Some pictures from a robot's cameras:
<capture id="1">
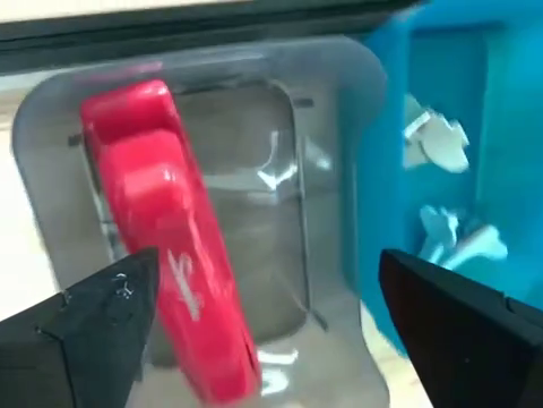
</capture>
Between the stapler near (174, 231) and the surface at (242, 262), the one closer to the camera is the stapler near (174, 231).
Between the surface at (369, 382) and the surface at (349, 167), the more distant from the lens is the surface at (369, 382).
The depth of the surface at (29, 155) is 0.180 m.
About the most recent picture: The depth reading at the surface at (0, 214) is 0.182 m.
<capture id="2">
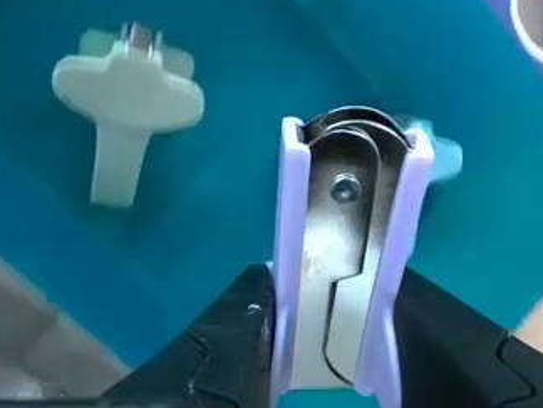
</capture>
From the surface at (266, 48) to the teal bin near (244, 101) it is 0.021 m.
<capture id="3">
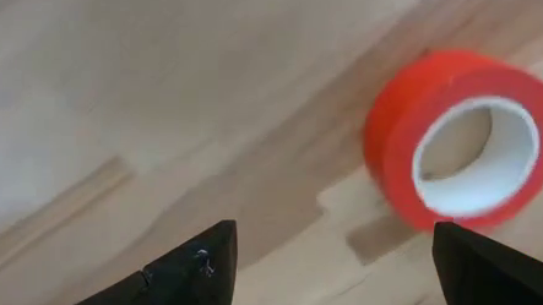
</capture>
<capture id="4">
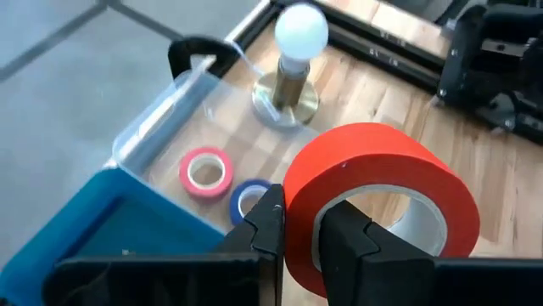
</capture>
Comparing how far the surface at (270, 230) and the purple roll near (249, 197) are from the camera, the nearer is the surface at (270, 230).
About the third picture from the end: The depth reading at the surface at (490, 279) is 0.165 m.
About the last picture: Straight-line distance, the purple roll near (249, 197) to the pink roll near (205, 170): 0.064 m.
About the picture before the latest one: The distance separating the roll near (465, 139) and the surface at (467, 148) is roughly 0.005 m.
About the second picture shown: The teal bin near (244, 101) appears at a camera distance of 0.188 m.
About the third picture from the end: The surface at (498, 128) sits 0.166 m from the camera.
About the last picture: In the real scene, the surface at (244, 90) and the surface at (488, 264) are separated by 0.402 m, point to point.
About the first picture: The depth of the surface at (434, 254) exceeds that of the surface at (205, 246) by 0.138 m.
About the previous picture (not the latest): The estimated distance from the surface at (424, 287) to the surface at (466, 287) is 0.121 m.
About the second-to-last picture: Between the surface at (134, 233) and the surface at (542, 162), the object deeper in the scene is the surface at (134, 233).
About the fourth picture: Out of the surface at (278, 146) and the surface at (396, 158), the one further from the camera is the surface at (278, 146).
